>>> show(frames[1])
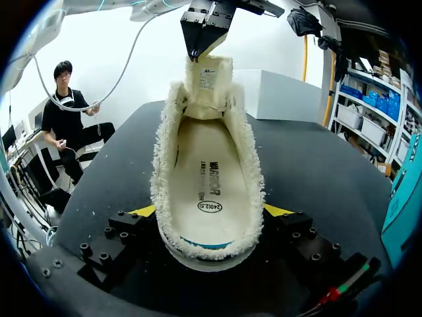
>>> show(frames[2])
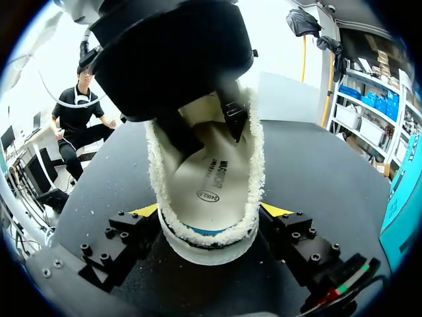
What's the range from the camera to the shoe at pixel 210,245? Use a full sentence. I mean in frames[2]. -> The estimated depth of the shoe at pixel 210,245 from the camera is 65 mm.
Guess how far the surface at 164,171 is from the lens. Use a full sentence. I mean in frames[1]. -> The surface at 164,171 has a depth from the camera of 89 mm.
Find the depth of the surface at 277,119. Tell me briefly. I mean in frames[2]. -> The camera depth at the surface at 277,119 is 382 mm.
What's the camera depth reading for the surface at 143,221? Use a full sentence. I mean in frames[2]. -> The camera is separated from the surface at 143,221 by 73 mm.
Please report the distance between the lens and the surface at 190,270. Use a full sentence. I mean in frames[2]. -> Judging by eye, the surface at 190,270 is 75 mm from the camera.
